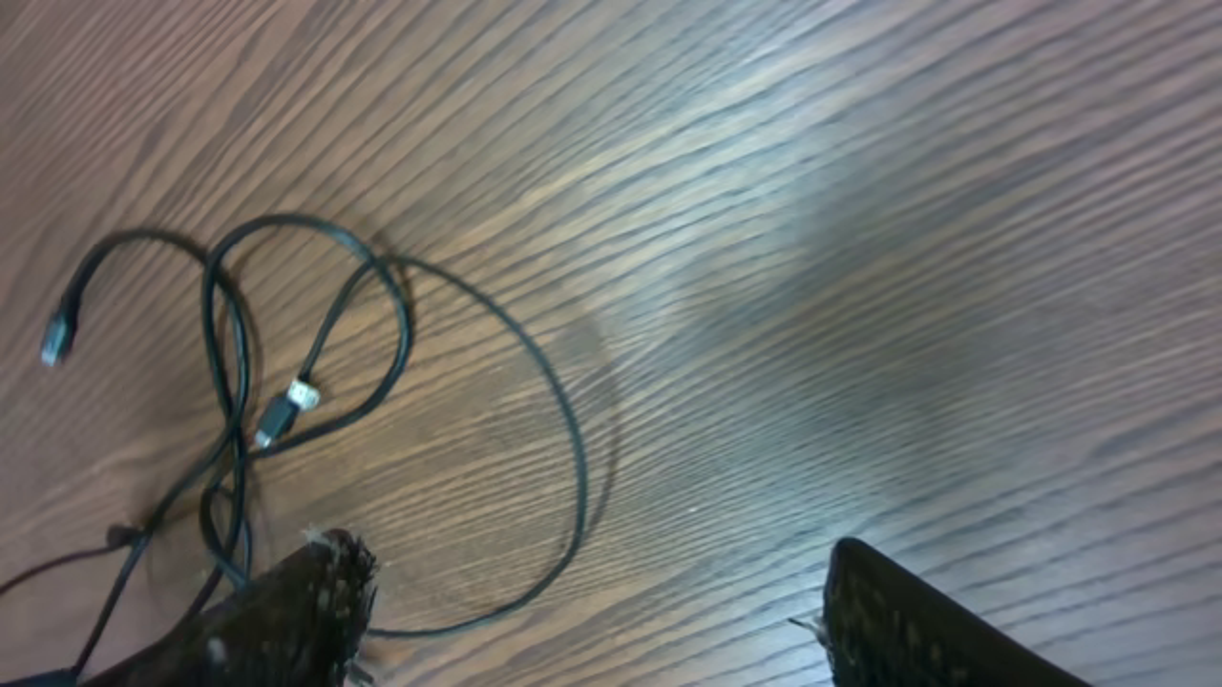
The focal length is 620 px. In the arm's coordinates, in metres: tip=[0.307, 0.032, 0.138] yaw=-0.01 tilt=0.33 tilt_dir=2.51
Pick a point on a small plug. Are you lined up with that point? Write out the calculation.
Small plug: at (62, 327)
Going straight down, the gripper lands at: (714, 345)
Offset right in the image ≈ -0.345 m
Offset up in the image ≈ -0.015 m, ignoring height (the point only appears above the landing spot because of the viewpoint)
Image right, in the arm's axes = (cos(yaw), sin(yaw)) = (cos(-0.01), sin(-0.01)) = (1.000, -0.010)
Image up, in the arm's axes = (-sin(yaw), cos(yaw)) = (0.010, 1.000)
Move = offset right · image right + offset up · image up = -0.345 · (1.000, -0.010) + (-0.015) · (0.010, 1.000) = (-0.345, -0.012) m
New position = tip + move = (0.307, 0.032) + (-0.345, -0.012) = (-0.038, 0.020) m
Length of the move = √((-0.345)² + (-0.012)²) = 0.345 m
Lined up (within 0.02 m)? 0.345 ≥ 0.02, so no
